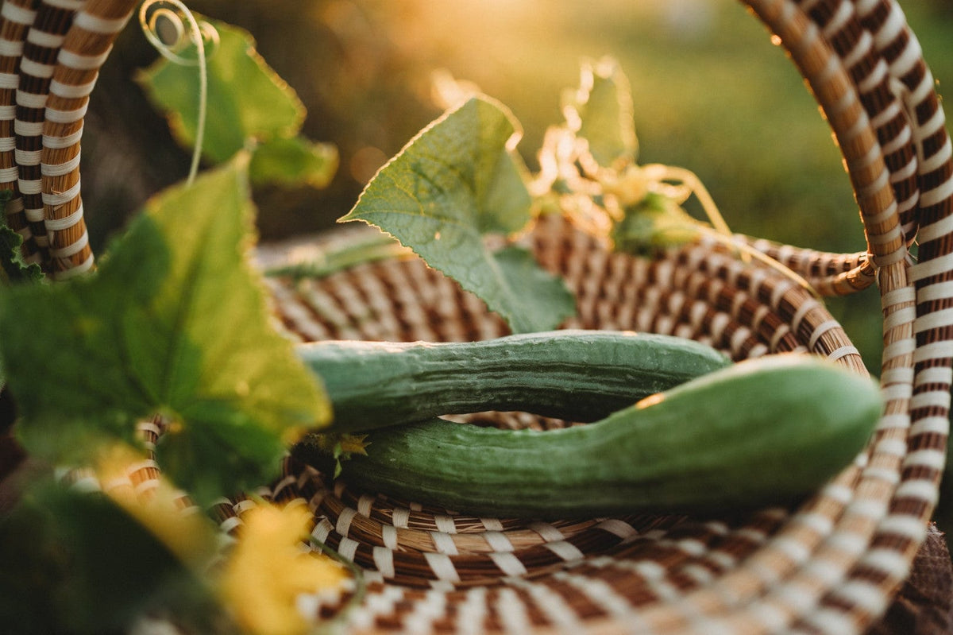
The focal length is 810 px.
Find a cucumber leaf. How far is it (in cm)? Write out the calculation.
Location: (466, 211)
Opposite edges: (418, 134), (540, 329)
Apparent size = √((540 − 418)² + (329 − 134)²) = 230 px
True size ≈ 9.1 cm
Distance from the camera = focal length × true size ÷ apparent size = 810 × 9.1 ÷ 230 = 32.0 cm
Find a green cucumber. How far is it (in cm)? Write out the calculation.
Location: (638, 450)
Opposite edges: (305, 459), (877, 416)
Apparent size = √((877 − 305)² + (459 − 416)²) = 574 px
True size ≈ 16.7 cm
Distance from the camera = focal length × true size ÷ apparent size = 810 × 16.7 ÷ 574 = 23.6 cm
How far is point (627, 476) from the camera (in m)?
0.24
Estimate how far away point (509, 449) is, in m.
0.27
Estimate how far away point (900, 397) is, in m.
0.25
